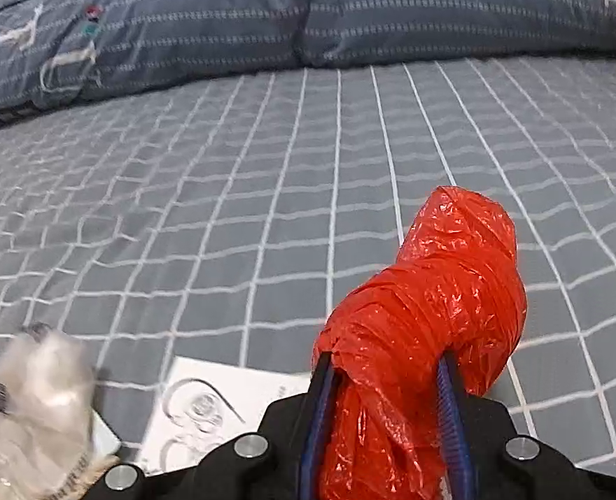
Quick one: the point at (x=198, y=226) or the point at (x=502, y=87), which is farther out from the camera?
The point at (x=502, y=87) sits farther back.
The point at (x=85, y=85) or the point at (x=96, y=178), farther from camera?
It's the point at (x=85, y=85).
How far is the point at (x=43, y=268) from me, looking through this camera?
Close to 339 millimeters.
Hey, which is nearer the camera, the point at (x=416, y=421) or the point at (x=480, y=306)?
The point at (x=416, y=421) is in front.
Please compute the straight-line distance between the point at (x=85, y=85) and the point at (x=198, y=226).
I get 513 millimeters.
